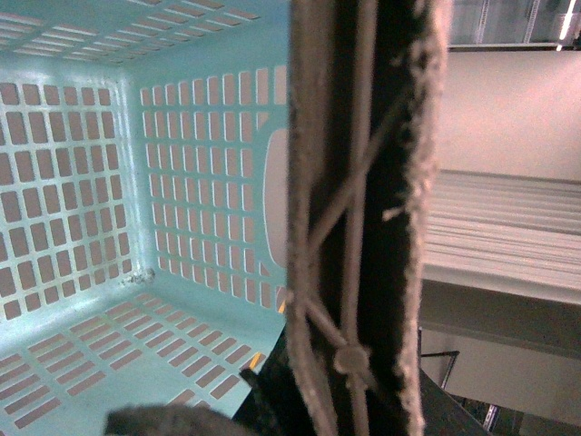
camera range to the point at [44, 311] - 29.2 centimeters
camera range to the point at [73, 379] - 25.7 centimeters
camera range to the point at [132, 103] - 30.8 centimeters
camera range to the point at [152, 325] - 30.9 centimeters
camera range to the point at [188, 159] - 30.1 centimeters
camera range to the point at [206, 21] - 21.5 centimeters
